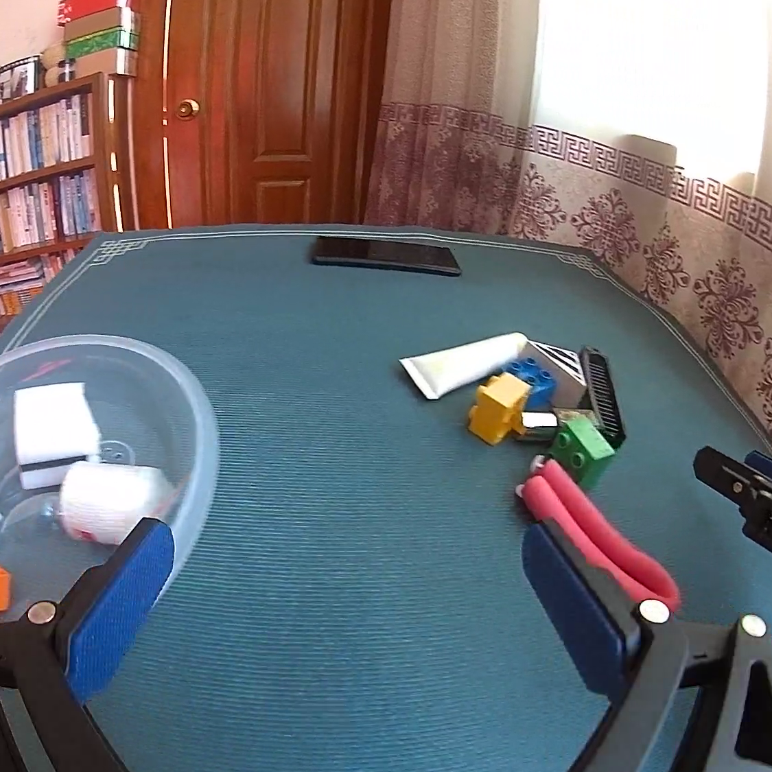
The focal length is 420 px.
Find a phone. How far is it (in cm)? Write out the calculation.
Location: (387, 256)
Edges: (311, 249), (457, 262)
Span in the image = sqrt((457 - 311)^2 + (262 - 249)^2) = 147 px
True span: about 16.7 cm
Distance = focal length * true span / span in the image = 420 * 16.7 / 147 = 47.7 cm
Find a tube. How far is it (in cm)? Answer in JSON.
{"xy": [462, 364], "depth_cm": 28.3}
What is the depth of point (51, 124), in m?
0.836
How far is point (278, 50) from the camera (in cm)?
94.8
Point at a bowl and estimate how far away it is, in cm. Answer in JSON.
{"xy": [202, 405], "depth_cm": 20.5}
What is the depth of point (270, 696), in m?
0.132
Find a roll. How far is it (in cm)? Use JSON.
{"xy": [109, 501], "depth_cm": 15.2}
